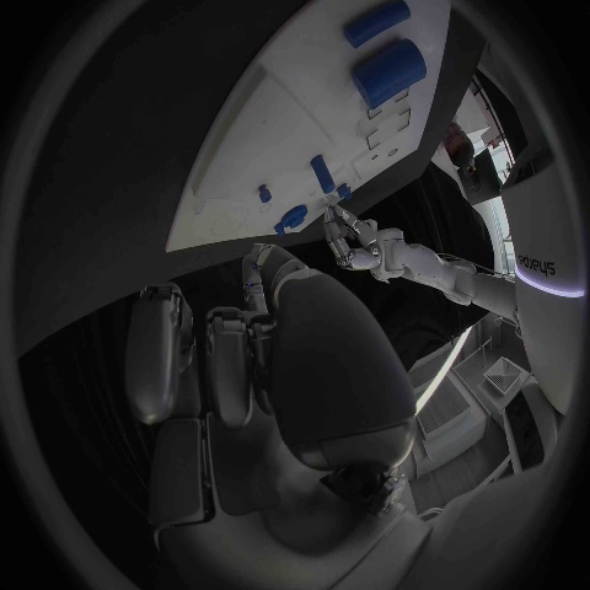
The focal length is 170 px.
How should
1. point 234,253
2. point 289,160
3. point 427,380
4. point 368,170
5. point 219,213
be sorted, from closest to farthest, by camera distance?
point 289,160
point 219,213
point 368,170
point 234,253
point 427,380

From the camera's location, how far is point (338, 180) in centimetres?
28.3

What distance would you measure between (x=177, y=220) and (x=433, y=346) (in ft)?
5.680

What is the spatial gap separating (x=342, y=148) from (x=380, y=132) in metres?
0.058

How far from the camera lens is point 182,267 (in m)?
0.273

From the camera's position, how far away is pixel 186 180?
127mm

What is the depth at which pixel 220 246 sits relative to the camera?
301 mm

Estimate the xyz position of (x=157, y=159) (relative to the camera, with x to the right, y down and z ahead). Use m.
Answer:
(-0.105, -0.086, 0.089)

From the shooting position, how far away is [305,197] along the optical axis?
0.293 m

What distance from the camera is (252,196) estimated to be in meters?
0.181

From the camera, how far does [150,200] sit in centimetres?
11.5

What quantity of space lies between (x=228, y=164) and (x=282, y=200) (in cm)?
15.0

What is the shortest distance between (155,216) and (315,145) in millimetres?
184

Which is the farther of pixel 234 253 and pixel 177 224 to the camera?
pixel 234 253

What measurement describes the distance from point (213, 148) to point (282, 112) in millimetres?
57

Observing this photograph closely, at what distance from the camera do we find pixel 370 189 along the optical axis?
1.466 ft

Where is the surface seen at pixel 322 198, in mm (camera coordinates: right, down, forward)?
(71, -169, 339)

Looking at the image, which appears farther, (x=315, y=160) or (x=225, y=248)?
(x=225, y=248)

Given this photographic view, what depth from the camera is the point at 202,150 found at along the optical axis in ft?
0.348

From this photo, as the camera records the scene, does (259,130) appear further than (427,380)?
No

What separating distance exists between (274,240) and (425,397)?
5.506 feet

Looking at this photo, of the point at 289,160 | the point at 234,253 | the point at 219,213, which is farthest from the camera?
the point at 234,253

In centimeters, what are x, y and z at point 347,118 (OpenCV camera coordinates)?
(6.4, -15.9, 14.1)
